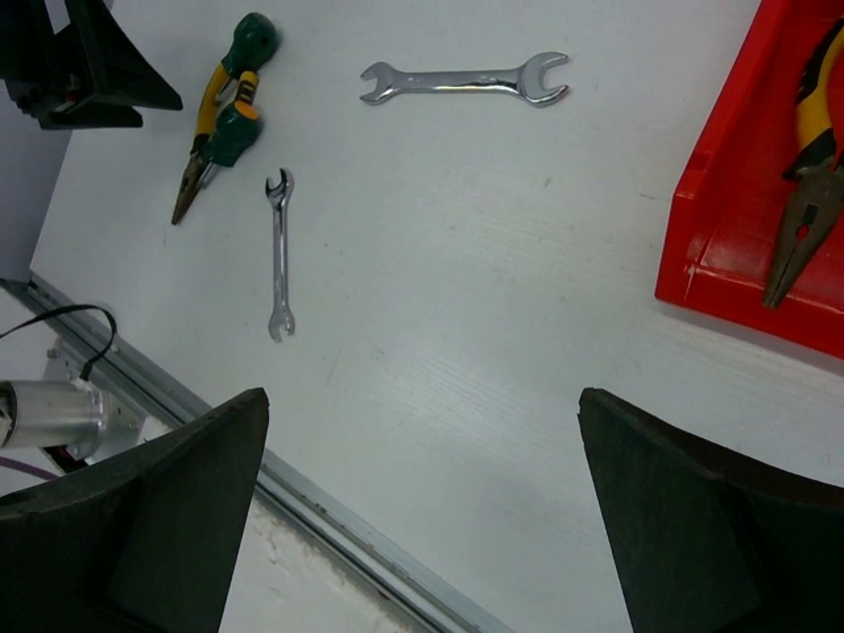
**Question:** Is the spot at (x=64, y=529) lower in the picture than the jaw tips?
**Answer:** yes

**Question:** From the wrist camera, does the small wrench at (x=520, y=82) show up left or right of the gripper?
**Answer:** right

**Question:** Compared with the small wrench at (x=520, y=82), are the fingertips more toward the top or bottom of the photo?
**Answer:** bottom

